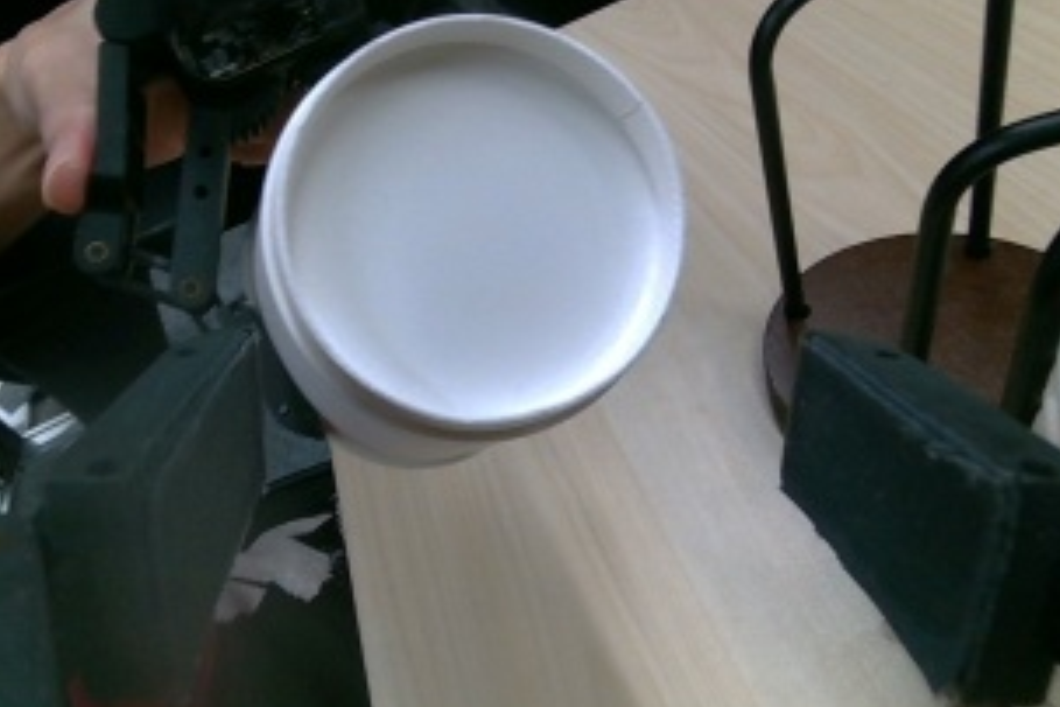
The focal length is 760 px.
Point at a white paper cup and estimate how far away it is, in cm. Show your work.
Location: (470, 215)
Edges: (371, 42), (559, 418)
Span in pixels = √((559 - 371)² + (418 - 42)²) = 420 px
Actual span ≈ 5.8 cm
Depth = focal length · actual span / span in pixels = 760 · 5.8 / 420 = 10.5 cm
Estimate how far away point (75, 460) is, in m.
0.07
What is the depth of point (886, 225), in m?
0.30
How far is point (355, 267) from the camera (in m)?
0.11
